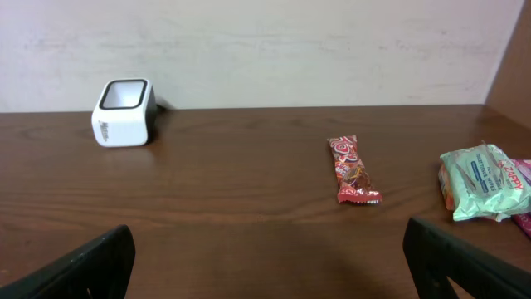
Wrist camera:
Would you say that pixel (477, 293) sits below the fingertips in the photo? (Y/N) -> Y
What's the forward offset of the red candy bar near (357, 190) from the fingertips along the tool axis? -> 216 mm
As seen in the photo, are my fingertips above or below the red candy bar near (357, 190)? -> below
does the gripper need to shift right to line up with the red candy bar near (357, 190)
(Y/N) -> Y
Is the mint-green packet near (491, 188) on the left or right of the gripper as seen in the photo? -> right
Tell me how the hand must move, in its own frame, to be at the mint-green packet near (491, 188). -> right: 254 mm / down: 93 mm / forward: 182 mm
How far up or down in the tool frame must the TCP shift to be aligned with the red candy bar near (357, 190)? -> down: 118 mm
